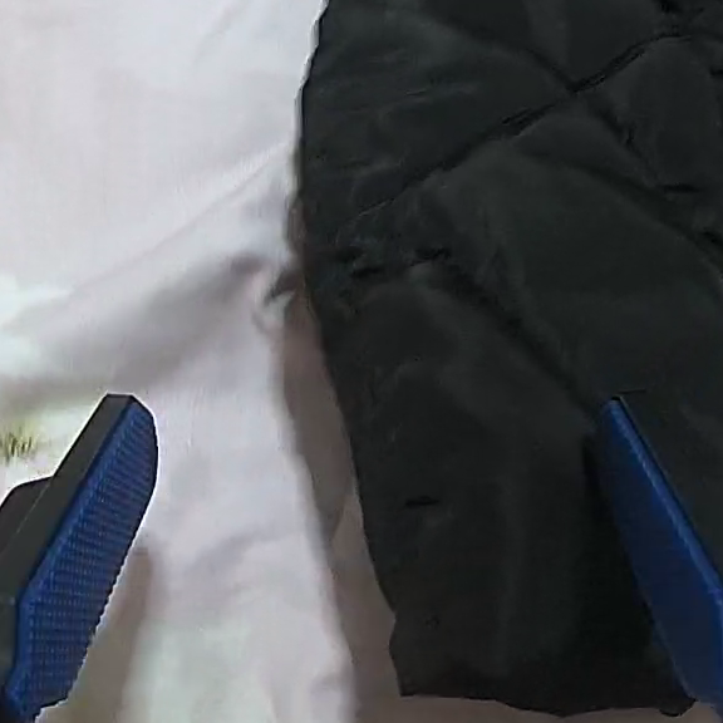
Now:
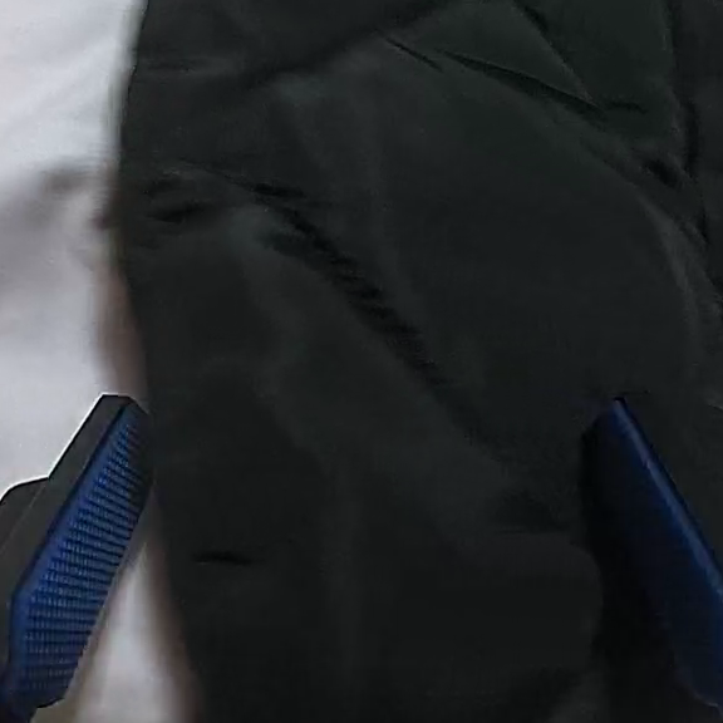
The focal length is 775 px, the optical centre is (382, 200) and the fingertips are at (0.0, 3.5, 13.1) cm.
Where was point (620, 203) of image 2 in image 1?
[685, 266]
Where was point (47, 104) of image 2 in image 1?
[224, 204]
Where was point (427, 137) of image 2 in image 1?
[542, 214]
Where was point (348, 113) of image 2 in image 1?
[482, 198]
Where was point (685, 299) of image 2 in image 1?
out of view
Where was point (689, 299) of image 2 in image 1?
out of view
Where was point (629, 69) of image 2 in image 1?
[688, 158]
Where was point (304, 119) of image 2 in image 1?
[450, 203]
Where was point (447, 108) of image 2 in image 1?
[552, 192]
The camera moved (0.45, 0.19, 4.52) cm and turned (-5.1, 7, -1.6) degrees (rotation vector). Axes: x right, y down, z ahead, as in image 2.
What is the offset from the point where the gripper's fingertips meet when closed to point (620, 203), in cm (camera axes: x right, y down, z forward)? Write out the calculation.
In image 1: (685, 266)
Lens distortion: too large to triangulate
Depth ≈ 14.6 cm
Right of the camera = (x - centre x) · depth / focal length = (620 - 382) · 14.6 / 775 = 4.5 cm
Down from the camera = (y - centre y) · depth / focal length = (203 - 200) · 14.6 / 775 = 0.1 cm
From the fingertips = (right, down, depth) - fingertips = (4.5, 0.1, 14.6) - (0.0, 3.5, 13.1) = (4.5, -3.4, 1.5) cm
Would closing now pinch that exact spot? no
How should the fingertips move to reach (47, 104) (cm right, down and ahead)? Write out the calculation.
In image 1: (224, 204)
Lens distortion: too large to triangulate
Depth ≈ 15.2 cm
Right of the camera ≈ -7.1 cm
Down from the camera ≈ -2.0 cm
From the fingertips = (right, down, depth) - fingertips = (-7.1, -2.0, 15.2) - (0.0, 3.5, 13.1) = (-7.1, -5.5, 2.1) cm
Would closing now pinch that exact spot? no
